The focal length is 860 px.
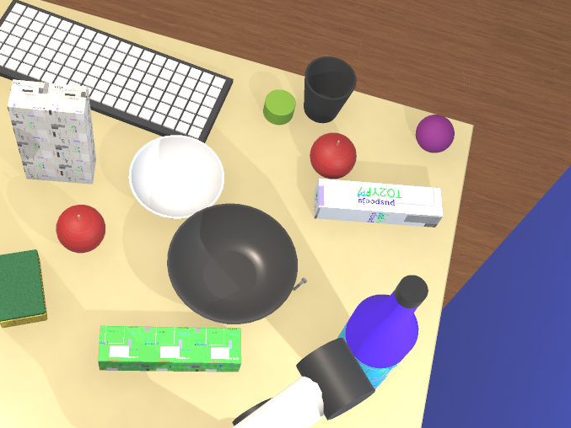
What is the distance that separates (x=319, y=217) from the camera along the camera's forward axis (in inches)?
47.69

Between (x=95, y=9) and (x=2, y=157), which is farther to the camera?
(x=95, y=9)

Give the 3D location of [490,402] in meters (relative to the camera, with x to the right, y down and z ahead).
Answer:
(0.340, 0.313, 1.430)

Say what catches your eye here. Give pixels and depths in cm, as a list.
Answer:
- bowl [232,264]: 116.1 cm
- box [169,349]: 105.9 cm
- keyboard [107,71]: 125.5 cm
- sponge [18,288]: 107.5 cm

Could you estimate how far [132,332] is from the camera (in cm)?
106.2

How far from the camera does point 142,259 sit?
1.150m

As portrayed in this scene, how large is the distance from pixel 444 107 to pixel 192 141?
1424 mm

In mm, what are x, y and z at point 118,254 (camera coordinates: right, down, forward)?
(-225, 54, 1149)

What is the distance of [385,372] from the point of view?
3.270 ft

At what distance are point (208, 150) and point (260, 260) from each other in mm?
173

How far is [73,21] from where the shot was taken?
128.9 cm

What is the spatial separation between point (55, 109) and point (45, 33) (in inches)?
11.65

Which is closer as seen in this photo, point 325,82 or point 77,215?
point 77,215

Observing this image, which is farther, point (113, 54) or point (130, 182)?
point (113, 54)

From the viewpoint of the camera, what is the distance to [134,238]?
1.162 m

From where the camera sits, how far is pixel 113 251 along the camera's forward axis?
114.9cm

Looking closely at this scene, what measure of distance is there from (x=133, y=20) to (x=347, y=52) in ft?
2.062

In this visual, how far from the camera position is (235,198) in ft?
3.972
